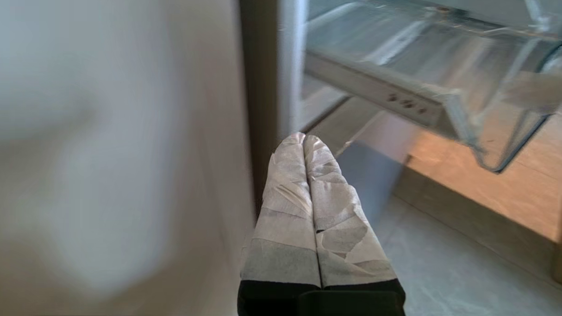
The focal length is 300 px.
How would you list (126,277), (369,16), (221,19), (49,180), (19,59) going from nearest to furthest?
(19,59) < (49,180) < (221,19) < (126,277) < (369,16)

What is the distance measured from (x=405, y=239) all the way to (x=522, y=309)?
0.441 metres

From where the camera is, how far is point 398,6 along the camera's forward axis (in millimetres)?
645

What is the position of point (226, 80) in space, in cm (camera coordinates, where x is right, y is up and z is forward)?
(-5.6, 7.9, 31.1)

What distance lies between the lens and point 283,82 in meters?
0.356

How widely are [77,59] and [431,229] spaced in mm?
1398

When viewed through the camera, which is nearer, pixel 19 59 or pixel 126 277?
pixel 19 59

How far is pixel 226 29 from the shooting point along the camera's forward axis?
0.278 metres

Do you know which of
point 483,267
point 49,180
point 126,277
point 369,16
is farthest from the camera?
point 483,267

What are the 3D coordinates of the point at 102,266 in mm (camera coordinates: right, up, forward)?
(-179, -109, 297)

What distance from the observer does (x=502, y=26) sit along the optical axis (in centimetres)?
64.7

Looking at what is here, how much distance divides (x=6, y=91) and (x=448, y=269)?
1381 mm

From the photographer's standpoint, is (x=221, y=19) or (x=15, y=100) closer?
(x=15, y=100)

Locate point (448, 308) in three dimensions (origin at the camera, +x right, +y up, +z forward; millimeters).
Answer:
(603, -543, 1082)

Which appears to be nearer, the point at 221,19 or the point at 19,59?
the point at 19,59

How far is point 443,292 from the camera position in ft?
3.674

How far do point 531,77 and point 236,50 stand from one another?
26.3cm

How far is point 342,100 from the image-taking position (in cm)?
52.8

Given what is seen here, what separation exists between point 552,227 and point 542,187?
235mm

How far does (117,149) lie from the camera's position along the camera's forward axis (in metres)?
0.248

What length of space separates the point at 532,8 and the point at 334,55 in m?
0.497

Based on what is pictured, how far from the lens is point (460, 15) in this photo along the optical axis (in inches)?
26.54

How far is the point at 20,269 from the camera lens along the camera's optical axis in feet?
0.758
